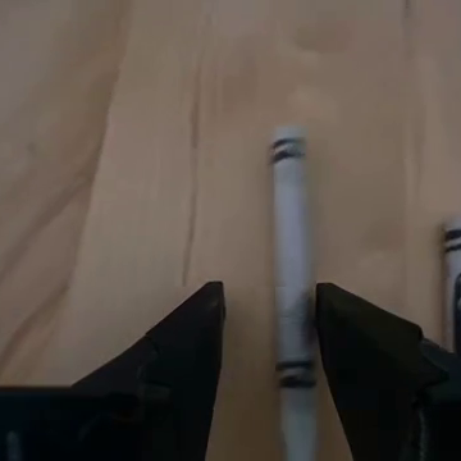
The horizontal offset in the image from the tool tip to the white crayon @ (x=291, y=255) is 0.3 cm to the right.
The estimated depth of the white crayon @ (x=291, y=255) from the camera is 10.4 cm.
